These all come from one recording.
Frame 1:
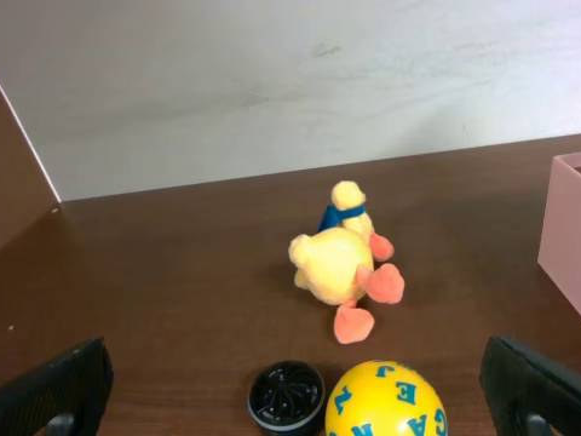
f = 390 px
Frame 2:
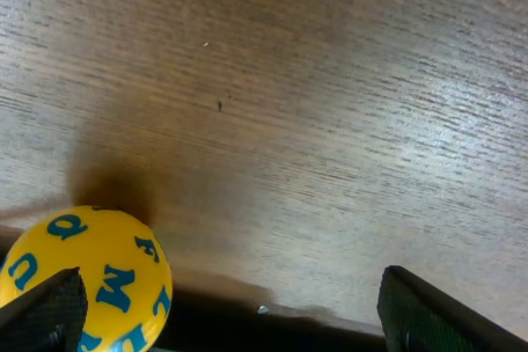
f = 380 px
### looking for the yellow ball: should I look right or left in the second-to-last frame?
right

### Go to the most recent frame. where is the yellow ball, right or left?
left

